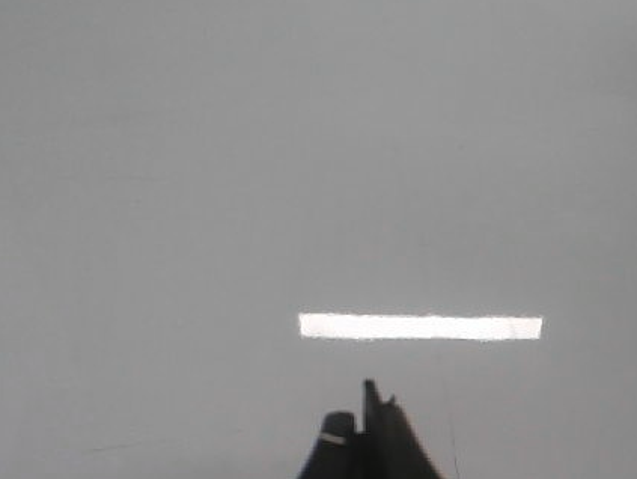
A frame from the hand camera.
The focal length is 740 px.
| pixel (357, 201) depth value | 395 mm |
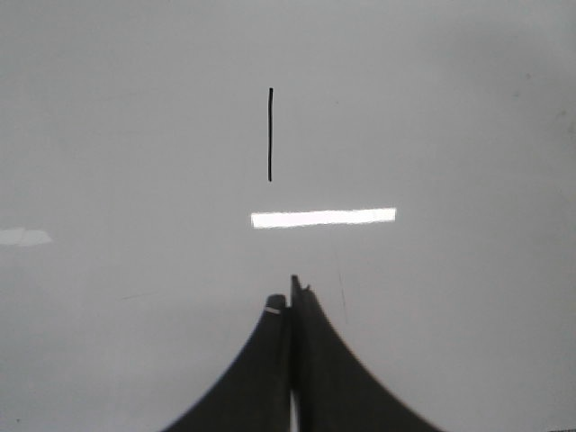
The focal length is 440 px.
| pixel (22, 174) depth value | 380 mm |
